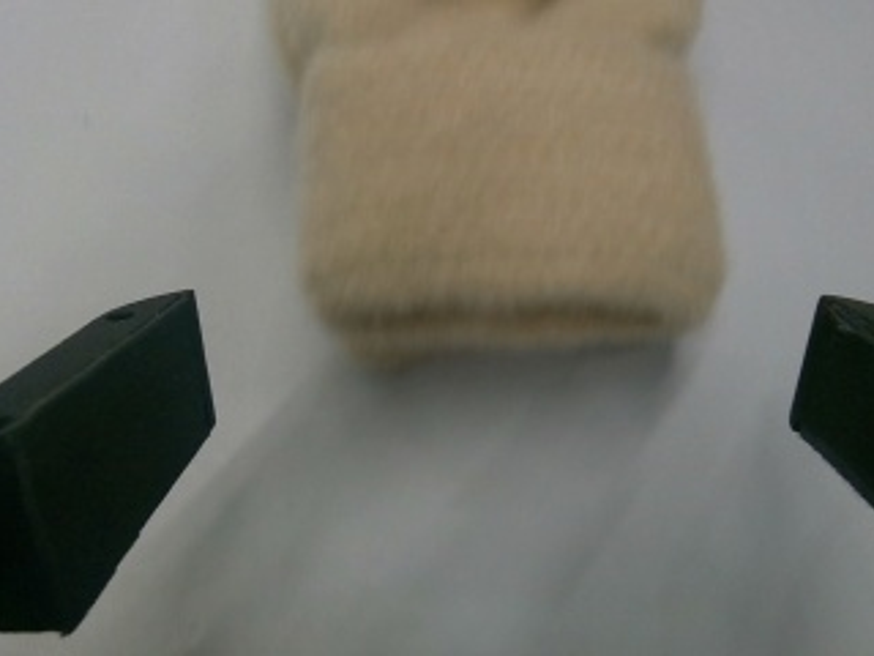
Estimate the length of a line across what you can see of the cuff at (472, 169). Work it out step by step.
Physical span ≈ 7.2 cm
Opposite edges: (301, 186), (706, 148)
Apparent span = √((706 − 301)² + (186 − 148)²) = 407 px
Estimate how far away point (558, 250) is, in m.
0.09
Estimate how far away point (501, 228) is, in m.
0.09
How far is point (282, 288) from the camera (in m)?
0.13
